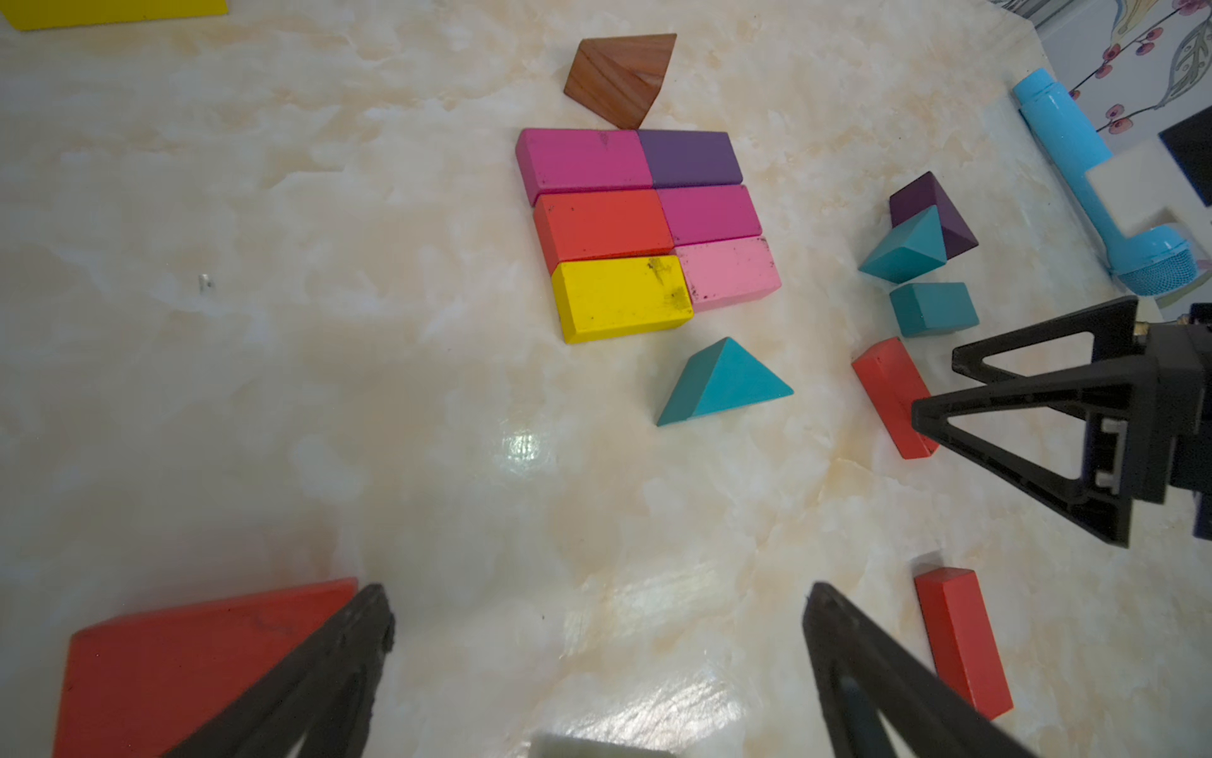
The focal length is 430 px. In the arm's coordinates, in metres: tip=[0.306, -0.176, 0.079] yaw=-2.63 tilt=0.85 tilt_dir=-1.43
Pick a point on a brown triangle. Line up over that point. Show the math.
Brown triangle: pixel (616, 74)
Where the gripper would land: (529, 572)
Error right in the image ≈ 0.025 m
Error up in the image ≈ 0.204 m
Image right, in the arm's axes = (cos(yaw), sin(yaw)) = (cos(-2.63), sin(-2.63)) = (-0.872, -0.490)
Image up, in the arm's axes = (-sin(yaw), cos(yaw)) = (0.490, -0.872)
Move = error right × image right + error up × image up = 0.025 × (-0.872, -0.490) + 0.204 × (0.490, -0.872) = (0.078, -0.190) m
Target = tip + move = (0.306, -0.176) + (0.078, -0.190) = (0.384, -0.366) m
Distance to move = √(0.078² + (-0.190)²) = 0.205 m
Lined up to begin with (within 0.02 m)? 0.205 ≥ 0.02, so no
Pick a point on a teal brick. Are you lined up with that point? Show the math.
Teal brick: pixel (932, 306)
Where the gripper would land: (529, 572)
Error right in the image ≈ 0.247 m
Error up in the image ≈ 0.135 m
Image right, in the arm's axes = (cos(yaw), sin(yaw)) = (cos(-2.63), sin(-2.63)) = (-0.872, -0.490)
Image up, in the arm's axes = (-sin(yaw), cos(yaw)) = (0.490, -0.872)
Move = error right × image right + error up × image up = 0.247 × (-0.872, -0.490) + 0.135 × (0.490, -0.872) = (-0.149, -0.239) m
Target = tip + move = (0.306, -0.176) + (-0.149, -0.239) = (0.157, -0.415) m
Distance to move = √((-0.149)² + (-0.239)²) = 0.282 m
Lined up (within 0.02 m)? 0.282 ≥ 0.02, so no
